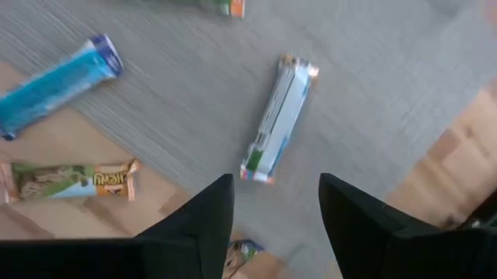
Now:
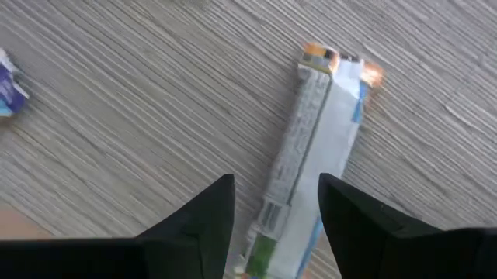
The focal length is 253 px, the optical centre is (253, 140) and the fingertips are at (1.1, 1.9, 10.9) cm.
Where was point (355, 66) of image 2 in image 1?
[306, 68]
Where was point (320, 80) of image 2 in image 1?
[289, 74]
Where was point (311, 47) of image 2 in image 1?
[286, 56]
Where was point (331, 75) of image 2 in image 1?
[294, 72]
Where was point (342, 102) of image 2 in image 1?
[298, 86]
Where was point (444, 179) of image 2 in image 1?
[342, 126]
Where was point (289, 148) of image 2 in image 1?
[272, 106]
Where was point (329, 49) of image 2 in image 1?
[294, 58]
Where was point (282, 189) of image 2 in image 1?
[267, 126]
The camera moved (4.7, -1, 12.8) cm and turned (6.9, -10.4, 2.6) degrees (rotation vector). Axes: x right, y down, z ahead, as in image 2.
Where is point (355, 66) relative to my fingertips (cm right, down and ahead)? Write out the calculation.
Same point in image 1: (306, 68)
Lens distortion: small
With the camera's turn undone = (306, 68) rotated by (-6.9, 10.4, -2.6) degrees = (351, 94)
Disparity in y = 94 − 66 = 28 px
Pixels from centre = 94 − 140 = -46 px
Depth = (focal length × move down − pixels from centre × move ahead) ÷ disparity = (253 × (-1) − (-46) × 12.8) ÷ 28 = (-253 − (-588.8)) ÷ 28 = 335.8 ÷ 28 = 12.0 cm
Right of the camera = (x − centre x) × depth ÷ focal length = (355 − 253) × 12.0 ÷ 253 = 4.8 cm
Down from the camera = (y − centre y) × depth ÷ focal length = (66 − 140) × 12.0 ÷ 253 = -3.5 cm
From the fingertips = (right, down, depth) − fingertips = (4.8, -3.5, 12.0) − (1.1, 1.9, 10.9) = (3.7, -5.4, 1.1) cm
Is that point where the fingertips would close? no
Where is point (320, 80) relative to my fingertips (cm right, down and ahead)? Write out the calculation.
Same point in image 1: (289, 74)
Lens distortion: small
With the camera's turn undone = (289, 74) rotated by (-6.9, 10.4, -2.6) degrees = (334, 101)
Disparity in y = 101 − 80 = 21 px
Pixels from centre = 101 − 140 = -39 px
Depth = (focal length × move down − pixels from centre × move ahead) ÷ disparity = (253 × (-1) − (-39) × 12.8) ÷ 21 = (-253 − (-499.2)) ÷ 21 = 246.2 ÷ 21 = 11.7 cm
Right of the camera = (x − centre x) × depth ÷ focal length = (320 − 253) × 11.7 ÷ 253 = 3.1 cm
Down from the camera = (y − centre y) × depth ÷ focal length = (80 − 140) × 11.7 ÷ 253 = -2.8 cm
From the fingertips = (right, down, depth) − fingertips = (3.1, -2.8, 11.7) − (1.1, 1.9, 10.9) = (2.0, -4.7, 0.8) cm
Is that point where the fingertips would close? no
